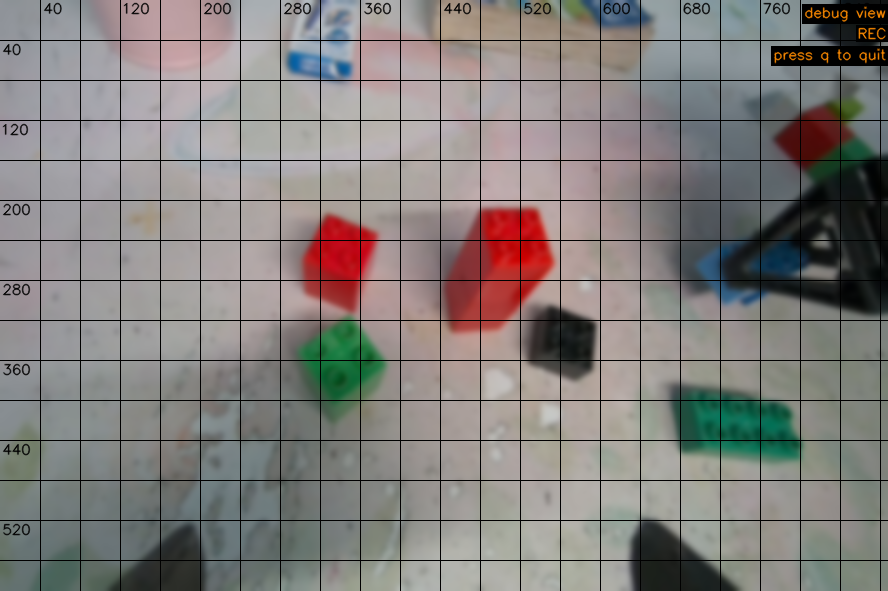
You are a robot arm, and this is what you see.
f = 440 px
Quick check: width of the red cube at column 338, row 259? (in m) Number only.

0.036

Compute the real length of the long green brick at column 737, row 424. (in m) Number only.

0.071

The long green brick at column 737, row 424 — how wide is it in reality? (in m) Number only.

0.035

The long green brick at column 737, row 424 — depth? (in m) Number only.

0.259

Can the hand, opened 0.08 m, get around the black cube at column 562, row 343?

yes

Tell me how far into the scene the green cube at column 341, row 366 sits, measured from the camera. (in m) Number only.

0.211

